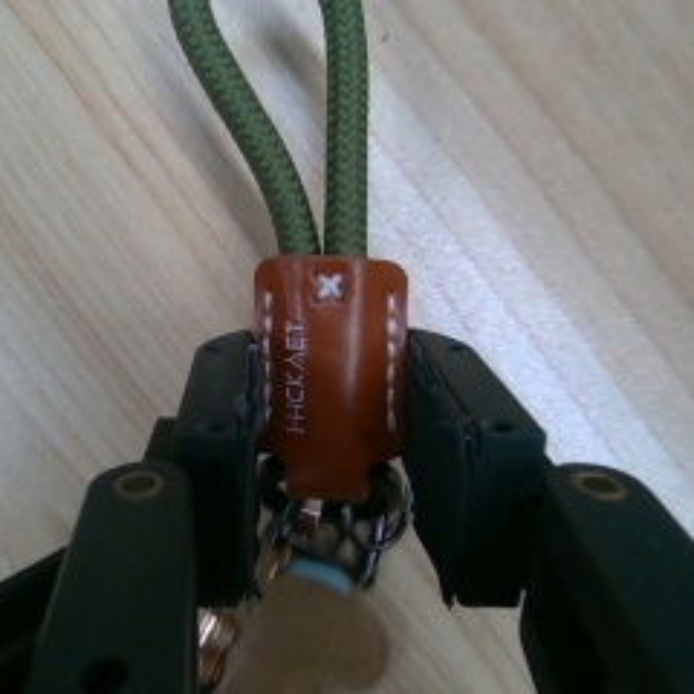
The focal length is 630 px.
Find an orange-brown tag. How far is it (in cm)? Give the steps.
Pixel: (331, 299)
Opposite edges: (331, 258), (331, 498)
Apparent size = 498 − 258 = 240 px
Physical size ≈ 3.6 cm
Distance = focal length × physical size / apparent size = 630 × 3.6 / 240 = 9.4 cm
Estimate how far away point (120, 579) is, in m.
0.056
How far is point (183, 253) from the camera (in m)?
0.131
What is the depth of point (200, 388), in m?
0.085
